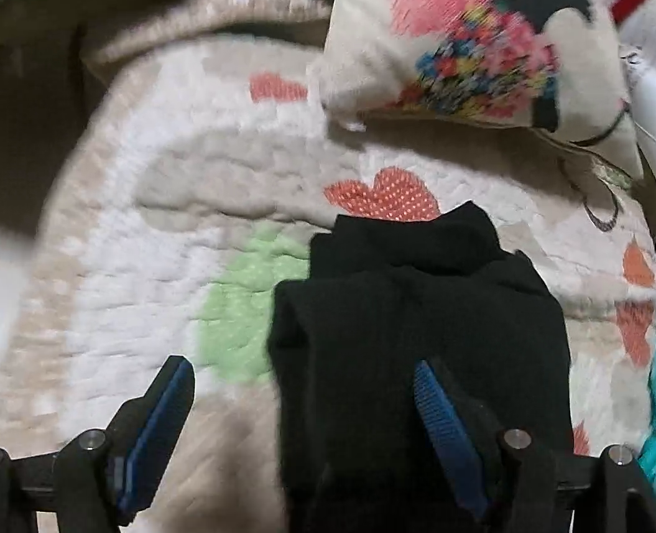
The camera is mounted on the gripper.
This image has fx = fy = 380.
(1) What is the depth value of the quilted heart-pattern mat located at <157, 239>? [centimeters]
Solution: The camera is 19.6 cm from the quilted heart-pattern mat located at <157, 239>.
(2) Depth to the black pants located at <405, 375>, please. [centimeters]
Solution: Somewhere near 14.4 cm.
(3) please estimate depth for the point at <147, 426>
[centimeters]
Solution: Around 7.5 cm.
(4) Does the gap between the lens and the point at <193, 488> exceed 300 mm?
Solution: No
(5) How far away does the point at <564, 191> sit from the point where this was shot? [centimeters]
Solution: Its depth is about 36.0 cm.
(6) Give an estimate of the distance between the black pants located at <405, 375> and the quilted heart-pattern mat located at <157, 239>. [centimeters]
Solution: roughly 14.7 cm
